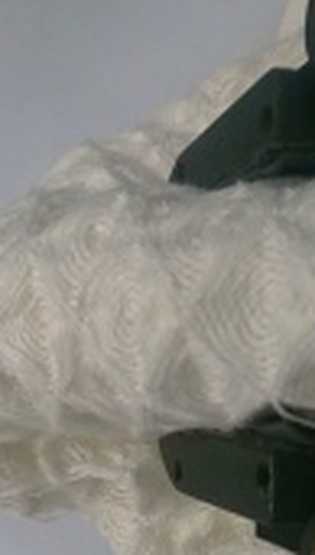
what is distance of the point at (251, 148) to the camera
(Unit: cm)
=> 8.3 centimeters
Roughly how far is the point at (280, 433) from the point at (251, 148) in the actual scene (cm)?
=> 3.3 centimeters
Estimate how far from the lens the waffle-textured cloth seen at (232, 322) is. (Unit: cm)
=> 7.7 centimeters
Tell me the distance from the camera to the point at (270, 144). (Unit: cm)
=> 7.8 centimeters
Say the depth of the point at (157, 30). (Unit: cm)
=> 21.9 centimeters
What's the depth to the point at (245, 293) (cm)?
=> 7.7 centimeters
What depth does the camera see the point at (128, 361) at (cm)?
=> 8.4 centimeters
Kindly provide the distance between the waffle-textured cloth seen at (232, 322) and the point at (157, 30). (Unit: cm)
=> 16.1 centimeters
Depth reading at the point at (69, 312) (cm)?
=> 8.8 centimeters
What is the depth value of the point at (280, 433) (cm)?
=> 7.8 centimeters
